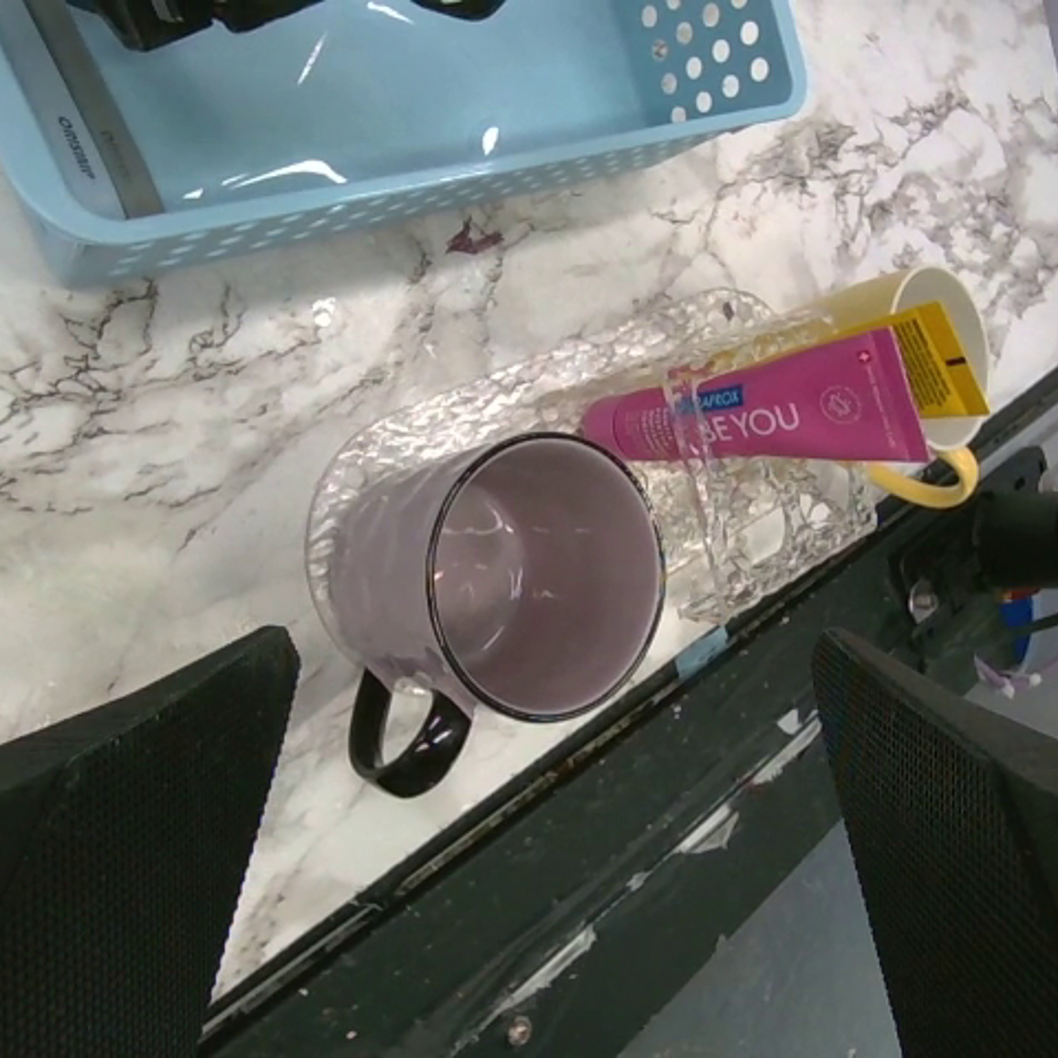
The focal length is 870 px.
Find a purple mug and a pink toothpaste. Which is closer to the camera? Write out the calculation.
Purple mug: pixel (499, 571), depth ≈ 34.2 cm
Pink toothpaste: pixel (827, 402), depth ≈ 28.2 cm
Comparison: 28.2 < 34.2
Closer: pink toothpaste
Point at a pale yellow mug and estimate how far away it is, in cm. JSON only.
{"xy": [929, 276], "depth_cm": 37.4}
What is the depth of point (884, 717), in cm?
11.4
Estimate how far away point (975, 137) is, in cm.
59.8
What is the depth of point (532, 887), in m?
0.36
